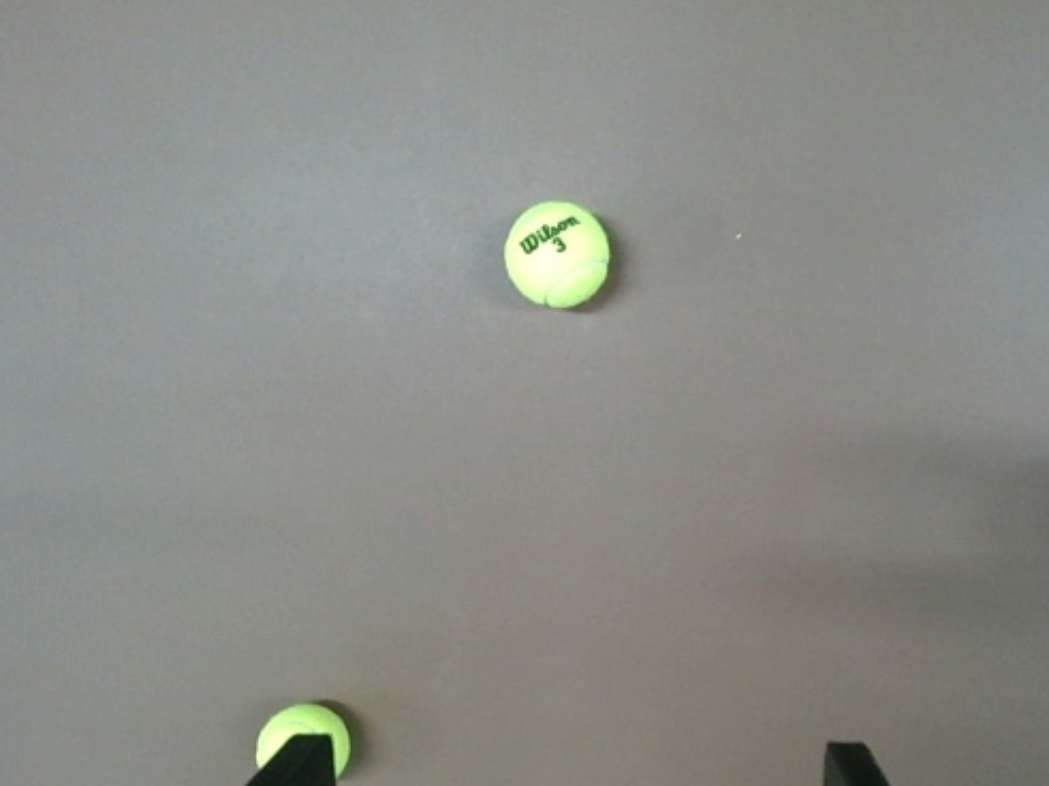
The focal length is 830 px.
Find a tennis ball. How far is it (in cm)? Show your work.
Position in the image: (556, 253)
Endpoints: (556, 201), (556, 306)
Apparent span = 306 - 201 = 105 px
Physical span ≈ 6.6 cm
Depth = focal length × physical span / apparent span = 830 × 6.6 / 105 = 52.2 cm
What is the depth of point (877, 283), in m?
0.572
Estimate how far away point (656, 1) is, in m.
0.552
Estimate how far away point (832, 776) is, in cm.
15.4
